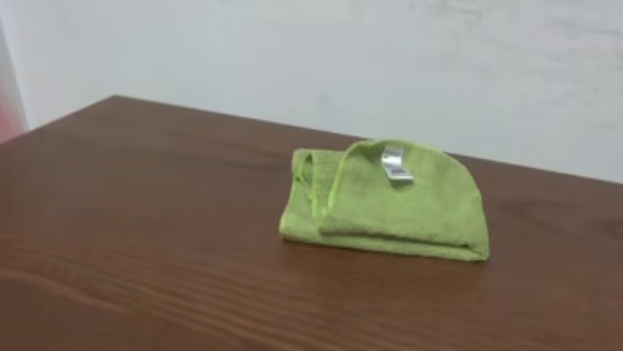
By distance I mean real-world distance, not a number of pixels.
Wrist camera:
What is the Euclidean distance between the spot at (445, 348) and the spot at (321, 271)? ~11.6 cm
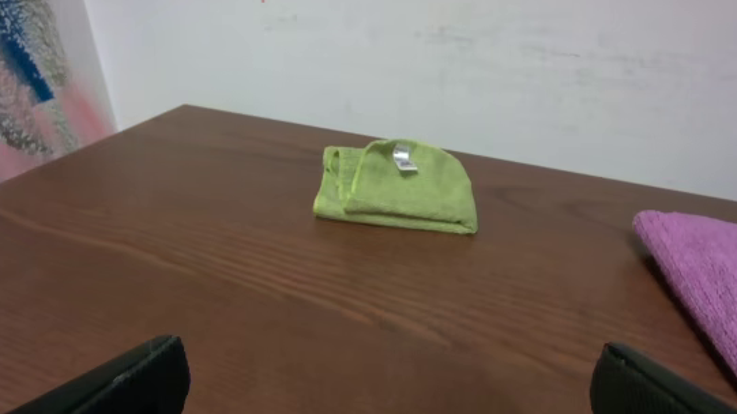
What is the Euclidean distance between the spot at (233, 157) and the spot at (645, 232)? ~48.1 cm
